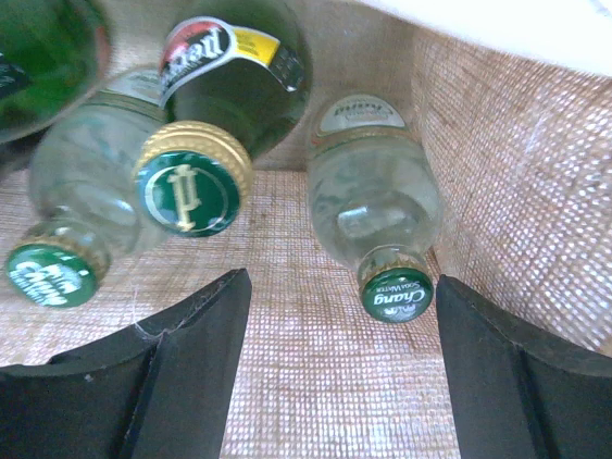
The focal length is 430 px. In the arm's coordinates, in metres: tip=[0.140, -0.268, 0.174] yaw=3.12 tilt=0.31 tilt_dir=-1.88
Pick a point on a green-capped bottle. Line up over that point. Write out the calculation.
Green-capped bottle: pixel (235, 71)
Where the gripper would land: (332, 207)
Gap right in the picture ≈ -0.033 m
Gap up in the picture ≈ 0.061 m
Picture right, in the arm's axes = (cos(yaw), sin(yaw)) = (cos(3.12), sin(3.12)) = (-1.000, 0.022)
Picture up, in the arm's axes = (-sin(yaw), cos(yaw)) = (-0.022, -1.000)
Move = gap right * picture right + gap up * picture up = -0.033 * (-1.000, 0.022) + 0.061 * (-0.022, -1.000) = (0.032, -0.062) m
Target = tip + move = (0.140, -0.268) + (0.032, -0.062) = (0.172, -0.330) m
Length of the move = sqrt(0.032^2 + (-0.062)^2) = 0.070 m
Lined up before the move (within 0.02 m)? 0.070 >= 0.02, so no
